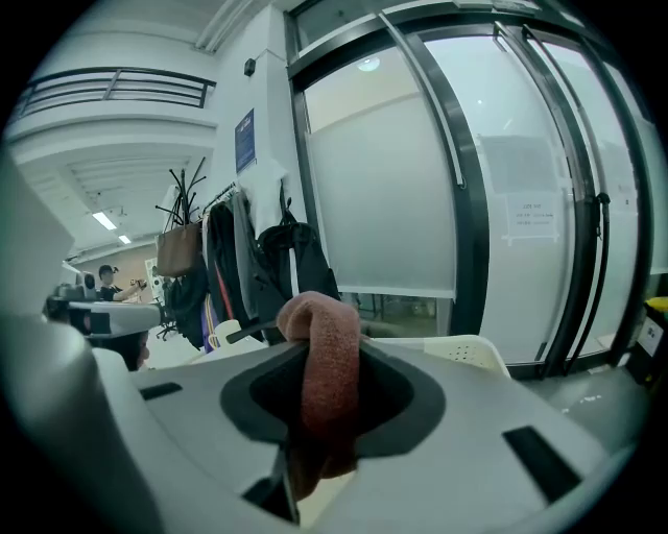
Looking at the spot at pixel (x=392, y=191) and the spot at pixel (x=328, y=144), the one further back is the spot at pixel (x=328, y=144).
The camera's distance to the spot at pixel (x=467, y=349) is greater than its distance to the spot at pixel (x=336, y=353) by 6.9 cm.
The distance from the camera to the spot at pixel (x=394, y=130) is 72.8 cm.
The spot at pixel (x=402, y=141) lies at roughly 72.3 cm from the camera.
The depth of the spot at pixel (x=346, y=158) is 93.6 cm.
